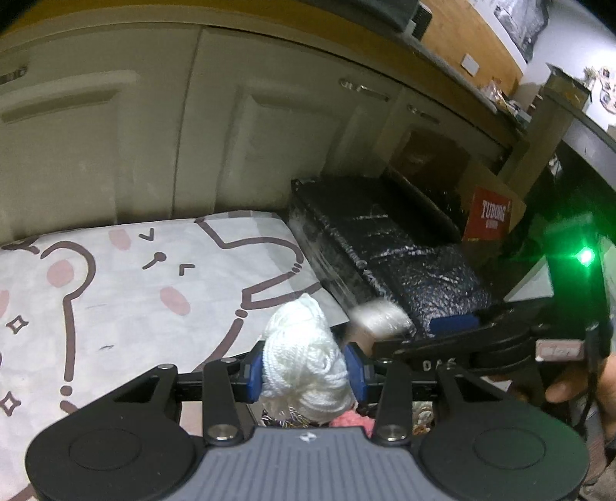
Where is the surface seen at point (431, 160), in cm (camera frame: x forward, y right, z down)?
(57.7, 26.9, -23.5)

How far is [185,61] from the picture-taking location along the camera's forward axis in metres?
0.220

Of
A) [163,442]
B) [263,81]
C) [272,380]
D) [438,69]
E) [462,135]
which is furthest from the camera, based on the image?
[462,135]

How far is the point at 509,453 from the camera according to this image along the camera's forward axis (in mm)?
39

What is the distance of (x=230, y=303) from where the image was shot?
33.8 centimetres

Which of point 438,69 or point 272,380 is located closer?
point 272,380

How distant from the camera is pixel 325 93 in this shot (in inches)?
13.49

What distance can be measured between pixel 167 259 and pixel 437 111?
0.544 m

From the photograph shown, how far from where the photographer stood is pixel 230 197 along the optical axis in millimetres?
407

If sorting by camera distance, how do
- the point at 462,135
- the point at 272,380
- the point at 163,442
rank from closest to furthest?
1. the point at 163,442
2. the point at 272,380
3. the point at 462,135

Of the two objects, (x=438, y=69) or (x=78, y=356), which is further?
(x=438, y=69)

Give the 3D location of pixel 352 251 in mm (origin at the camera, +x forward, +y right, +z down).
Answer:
(370, 53, -16)

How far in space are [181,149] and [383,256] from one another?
0.295 meters

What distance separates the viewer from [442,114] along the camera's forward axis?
47.8 cm

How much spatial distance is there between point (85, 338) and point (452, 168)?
801 millimetres

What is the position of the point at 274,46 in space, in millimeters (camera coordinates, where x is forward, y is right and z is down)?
(256, -43, -249)

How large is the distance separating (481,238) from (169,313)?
0.583m

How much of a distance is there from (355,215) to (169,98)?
11.94 inches

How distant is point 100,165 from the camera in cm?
24.8

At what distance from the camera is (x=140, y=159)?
279mm

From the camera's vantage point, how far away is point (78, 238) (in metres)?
0.293

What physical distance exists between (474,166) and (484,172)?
0.102 feet

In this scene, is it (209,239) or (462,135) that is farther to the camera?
(462,135)
